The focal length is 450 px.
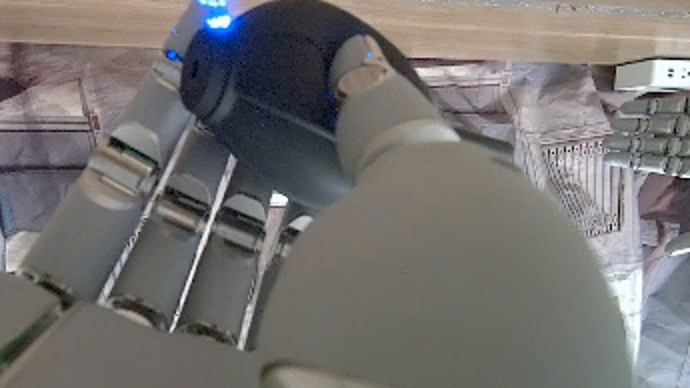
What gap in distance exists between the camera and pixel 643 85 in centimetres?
99.5

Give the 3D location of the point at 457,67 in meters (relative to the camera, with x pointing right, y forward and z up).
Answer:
(0.190, 0.898, 0.210)

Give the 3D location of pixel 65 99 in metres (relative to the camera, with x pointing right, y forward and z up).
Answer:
(-0.399, 0.578, 0.128)

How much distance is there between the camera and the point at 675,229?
1127 mm

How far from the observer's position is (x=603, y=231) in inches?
39.30

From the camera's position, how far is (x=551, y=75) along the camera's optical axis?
0.971m

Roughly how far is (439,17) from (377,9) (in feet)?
0.307

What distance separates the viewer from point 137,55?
62.3 cm

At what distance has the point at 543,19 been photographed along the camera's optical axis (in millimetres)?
653

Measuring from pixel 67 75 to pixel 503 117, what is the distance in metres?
0.761

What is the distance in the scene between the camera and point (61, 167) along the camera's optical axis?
1.917 feet

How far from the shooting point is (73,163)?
58.8 centimetres

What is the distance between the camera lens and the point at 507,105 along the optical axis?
3.069 feet

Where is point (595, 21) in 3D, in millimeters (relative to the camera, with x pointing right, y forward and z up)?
(309, 683, 203)
